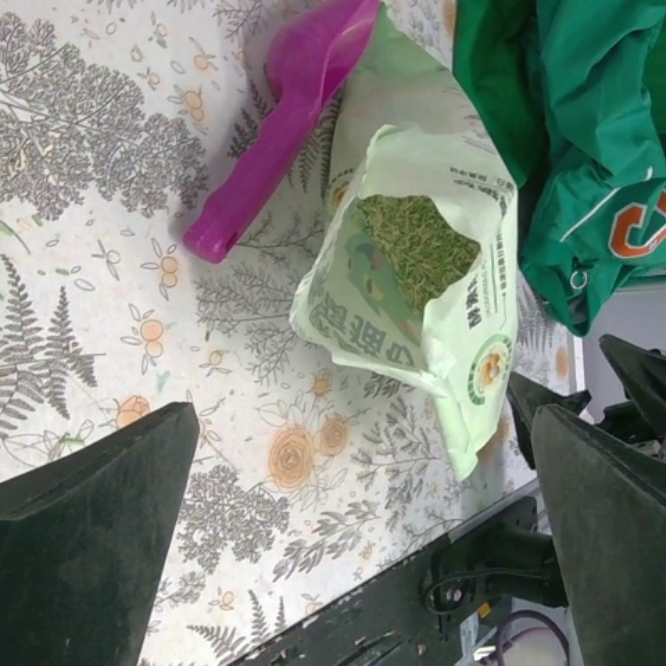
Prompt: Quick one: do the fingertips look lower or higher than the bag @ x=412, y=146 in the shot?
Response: Lower

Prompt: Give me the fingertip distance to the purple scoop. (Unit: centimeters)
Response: ~27.7 cm

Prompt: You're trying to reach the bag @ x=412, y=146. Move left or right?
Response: Right

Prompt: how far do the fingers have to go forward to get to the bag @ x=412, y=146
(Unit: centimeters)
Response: ~19.2 cm

